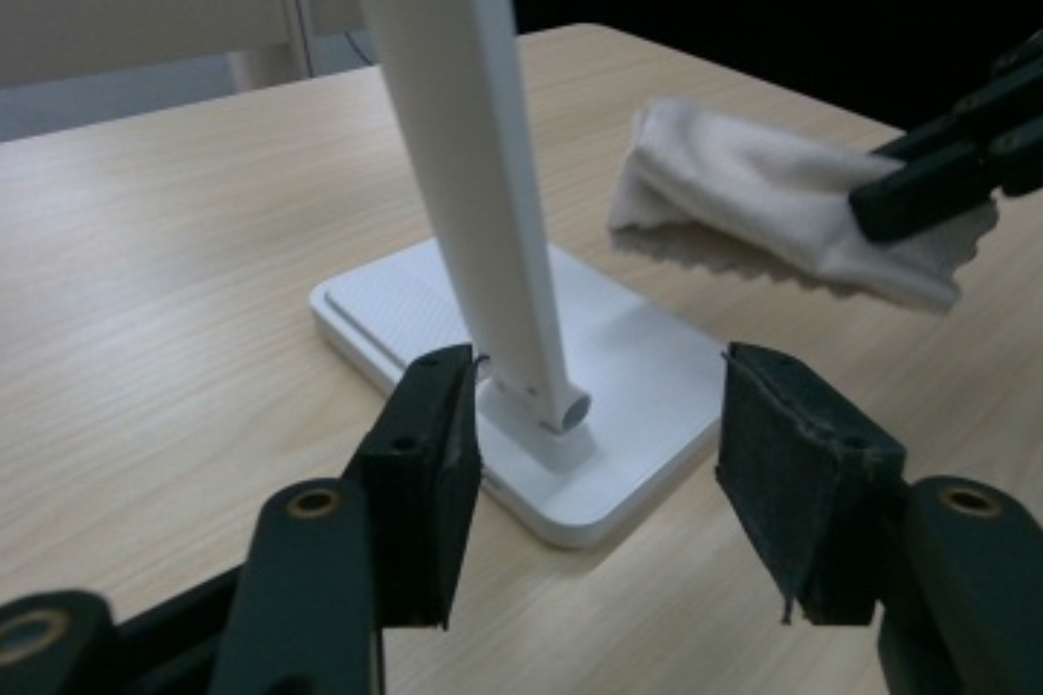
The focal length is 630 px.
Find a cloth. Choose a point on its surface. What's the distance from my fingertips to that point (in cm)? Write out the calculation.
Where the fingertips would meet: pixel (603, 390), depth ≈ 11.4 cm
Cloth: pixel (731, 195), depth ≈ 22.9 cm
Forward = object depth − fingertip depth = 22.9 − 11.4 = 11.5 cm
Right of the fingertips ≈ 5.6 cm
Down from the fingertips ≈ -6.3 cm
Total distance = √(forward² + right² + down²) = √(11.5² + 5.6² + (-6.3)²) = 14.3 cm
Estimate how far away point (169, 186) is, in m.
0.38
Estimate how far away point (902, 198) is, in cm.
21.4
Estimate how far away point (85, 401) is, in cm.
24.9
